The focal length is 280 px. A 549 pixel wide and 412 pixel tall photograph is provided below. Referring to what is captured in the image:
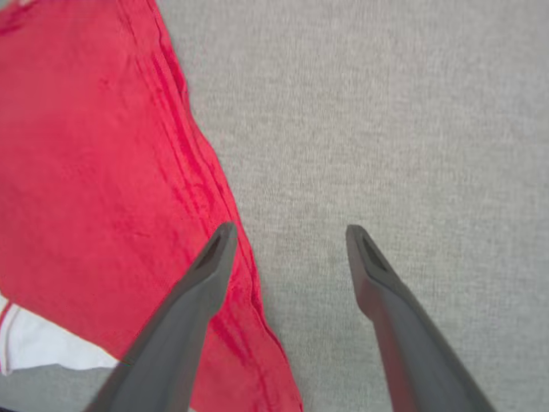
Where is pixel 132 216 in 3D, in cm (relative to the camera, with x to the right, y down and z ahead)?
(-8.6, 0.6, 17.0)

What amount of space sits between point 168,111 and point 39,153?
0.090m

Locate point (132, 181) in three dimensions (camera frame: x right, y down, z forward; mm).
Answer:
(-87, -15, 172)

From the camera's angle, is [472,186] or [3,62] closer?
[472,186]

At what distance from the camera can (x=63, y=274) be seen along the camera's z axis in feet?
0.549

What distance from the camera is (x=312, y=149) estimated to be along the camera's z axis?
165 mm

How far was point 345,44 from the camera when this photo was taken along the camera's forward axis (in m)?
0.172

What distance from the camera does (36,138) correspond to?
0.179m

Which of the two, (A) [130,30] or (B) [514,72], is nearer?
(B) [514,72]

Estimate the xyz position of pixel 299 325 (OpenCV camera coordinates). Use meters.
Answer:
(0.014, 0.068, 0.159)

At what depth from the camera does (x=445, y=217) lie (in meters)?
0.156

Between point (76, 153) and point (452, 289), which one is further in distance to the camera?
point (76, 153)

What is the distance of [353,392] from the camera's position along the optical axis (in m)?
0.155

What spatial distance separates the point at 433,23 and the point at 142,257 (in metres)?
0.232

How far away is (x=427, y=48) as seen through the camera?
0.169 metres

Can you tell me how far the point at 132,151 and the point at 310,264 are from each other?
0.421 feet

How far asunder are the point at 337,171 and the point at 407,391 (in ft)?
0.397

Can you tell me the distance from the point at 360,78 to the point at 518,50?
0.103 m

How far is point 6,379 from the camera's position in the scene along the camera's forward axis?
0.591ft

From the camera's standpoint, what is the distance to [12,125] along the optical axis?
18.1cm

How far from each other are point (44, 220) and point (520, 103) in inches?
11.79
